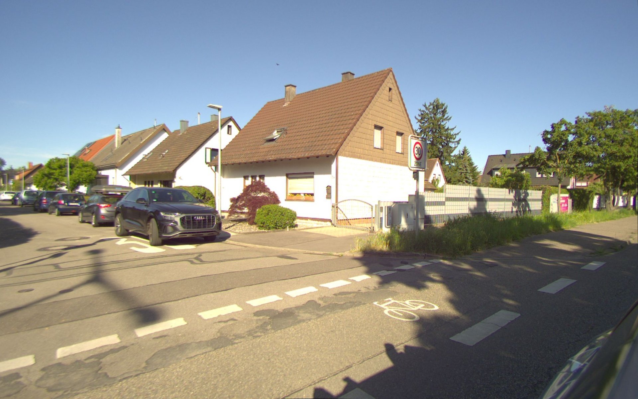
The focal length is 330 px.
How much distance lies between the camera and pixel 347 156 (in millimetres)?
14842

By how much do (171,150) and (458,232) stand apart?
25.7 metres

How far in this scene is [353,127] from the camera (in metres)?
15.1

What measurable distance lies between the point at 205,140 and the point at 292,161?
40.0ft

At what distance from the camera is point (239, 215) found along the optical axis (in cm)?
1523

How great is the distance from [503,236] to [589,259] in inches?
110

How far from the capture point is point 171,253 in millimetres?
8251

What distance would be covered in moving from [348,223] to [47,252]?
10715mm

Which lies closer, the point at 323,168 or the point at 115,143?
the point at 323,168

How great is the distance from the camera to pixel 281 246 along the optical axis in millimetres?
9553

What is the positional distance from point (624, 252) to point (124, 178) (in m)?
40.4

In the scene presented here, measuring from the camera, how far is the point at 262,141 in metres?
19.2

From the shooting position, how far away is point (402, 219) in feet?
42.8

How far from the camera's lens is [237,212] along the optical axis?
1536 cm

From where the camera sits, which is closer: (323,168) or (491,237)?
(491,237)

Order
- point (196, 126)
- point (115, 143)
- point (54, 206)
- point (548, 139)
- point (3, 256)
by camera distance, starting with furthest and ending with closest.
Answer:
1. point (115, 143)
2. point (196, 126)
3. point (54, 206)
4. point (548, 139)
5. point (3, 256)

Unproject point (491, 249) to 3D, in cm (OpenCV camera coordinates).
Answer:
(526, 153, 983)

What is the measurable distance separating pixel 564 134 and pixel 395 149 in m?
9.24

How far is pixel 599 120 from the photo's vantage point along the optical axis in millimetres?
29272

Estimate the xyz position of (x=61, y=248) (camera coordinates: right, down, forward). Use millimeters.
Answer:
(-6895, 1390, 8969)

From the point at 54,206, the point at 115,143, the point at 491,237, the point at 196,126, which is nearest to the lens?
the point at 491,237

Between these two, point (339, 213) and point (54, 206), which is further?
point (54, 206)

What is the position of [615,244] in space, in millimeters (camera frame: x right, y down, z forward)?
(9671, 1500, 10615)
